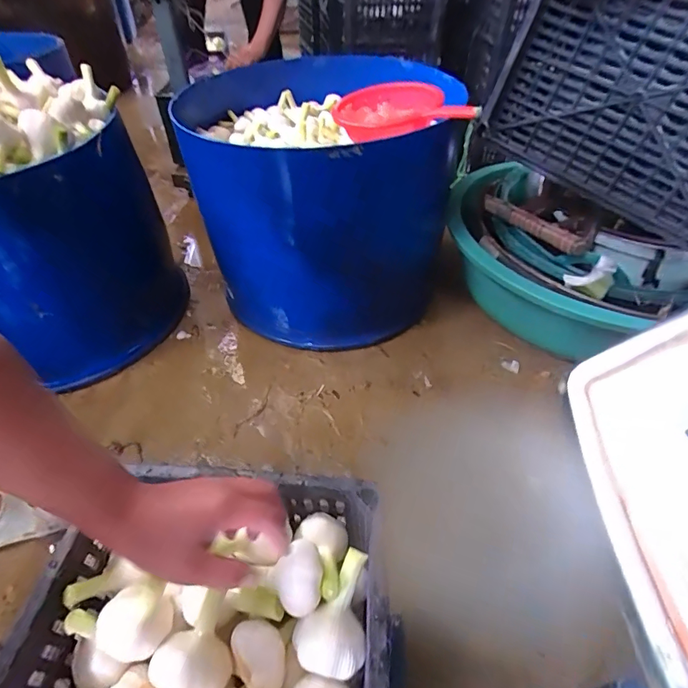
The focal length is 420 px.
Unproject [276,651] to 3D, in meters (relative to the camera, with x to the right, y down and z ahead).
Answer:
(-0.059, 0.268, 0.368)

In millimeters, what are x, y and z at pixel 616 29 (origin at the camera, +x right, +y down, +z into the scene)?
(391, -452, 606)

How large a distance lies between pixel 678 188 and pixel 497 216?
37.1 centimetres

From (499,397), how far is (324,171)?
58.1cm

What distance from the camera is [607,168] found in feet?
2.277

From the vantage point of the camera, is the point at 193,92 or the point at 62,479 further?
the point at 193,92

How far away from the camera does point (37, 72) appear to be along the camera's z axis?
34.69 inches

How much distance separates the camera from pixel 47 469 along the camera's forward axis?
0.927 feet

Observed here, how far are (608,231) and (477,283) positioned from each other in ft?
0.896

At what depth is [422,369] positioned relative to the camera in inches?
37.71

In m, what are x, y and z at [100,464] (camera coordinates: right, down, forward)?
(-0.171, 0.085, 0.296)

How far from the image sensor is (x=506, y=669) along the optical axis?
0.570 m

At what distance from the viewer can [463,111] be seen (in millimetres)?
722

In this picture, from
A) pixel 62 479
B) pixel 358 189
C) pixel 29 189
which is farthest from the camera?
pixel 358 189

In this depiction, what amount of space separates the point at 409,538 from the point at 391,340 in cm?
45.0

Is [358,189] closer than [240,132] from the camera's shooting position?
Yes

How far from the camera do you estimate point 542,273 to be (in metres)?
0.885

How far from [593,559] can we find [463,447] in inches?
10.50

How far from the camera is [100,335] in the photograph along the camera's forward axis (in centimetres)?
93.9

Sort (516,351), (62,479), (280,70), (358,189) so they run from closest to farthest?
(62,479) → (358,189) → (516,351) → (280,70)

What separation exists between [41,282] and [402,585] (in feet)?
2.700

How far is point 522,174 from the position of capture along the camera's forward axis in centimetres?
105.0

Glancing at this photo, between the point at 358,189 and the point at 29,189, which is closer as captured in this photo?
the point at 29,189
